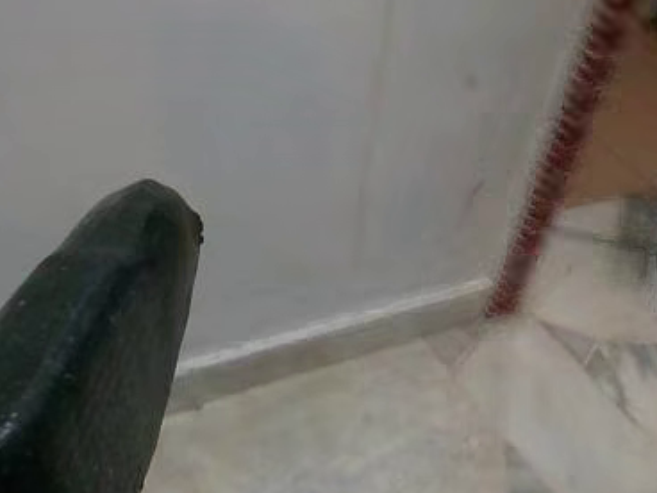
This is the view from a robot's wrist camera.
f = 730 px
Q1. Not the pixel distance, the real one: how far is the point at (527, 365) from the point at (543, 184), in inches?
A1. Approximately 11.7 in.

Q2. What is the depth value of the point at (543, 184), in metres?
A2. Approximately 1.014 m.

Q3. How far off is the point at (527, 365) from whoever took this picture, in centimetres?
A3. Approximately 113.3 cm.

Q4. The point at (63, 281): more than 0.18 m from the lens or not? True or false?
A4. False.

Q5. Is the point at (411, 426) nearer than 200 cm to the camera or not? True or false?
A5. True.

